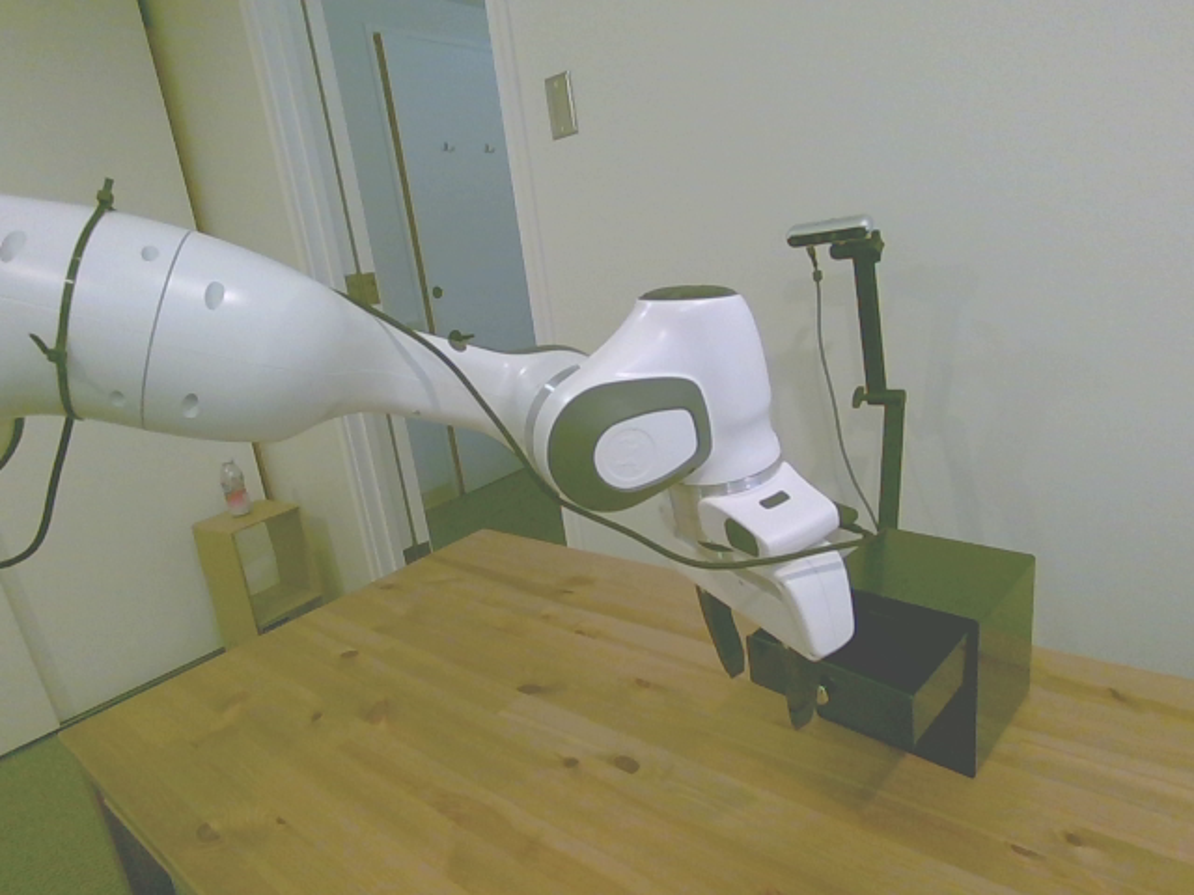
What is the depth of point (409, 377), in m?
0.512
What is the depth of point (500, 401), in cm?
54.8
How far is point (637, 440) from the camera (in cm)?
45.5
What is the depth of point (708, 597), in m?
0.630
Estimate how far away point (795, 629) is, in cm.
50.4
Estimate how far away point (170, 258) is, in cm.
36.0
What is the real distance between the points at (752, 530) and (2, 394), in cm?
41.2
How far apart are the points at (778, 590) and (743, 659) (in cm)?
16.7
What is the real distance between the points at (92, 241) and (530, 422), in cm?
25.3
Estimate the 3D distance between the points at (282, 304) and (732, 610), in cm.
43.4
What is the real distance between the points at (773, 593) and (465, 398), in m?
0.260
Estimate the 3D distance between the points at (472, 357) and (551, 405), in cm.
10.1
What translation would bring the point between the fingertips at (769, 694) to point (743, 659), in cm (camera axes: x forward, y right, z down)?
3.3, -1.5, -2.0
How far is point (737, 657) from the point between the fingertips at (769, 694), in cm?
4.3
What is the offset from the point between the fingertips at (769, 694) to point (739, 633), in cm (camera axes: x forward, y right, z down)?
2.5, -2.0, -4.5
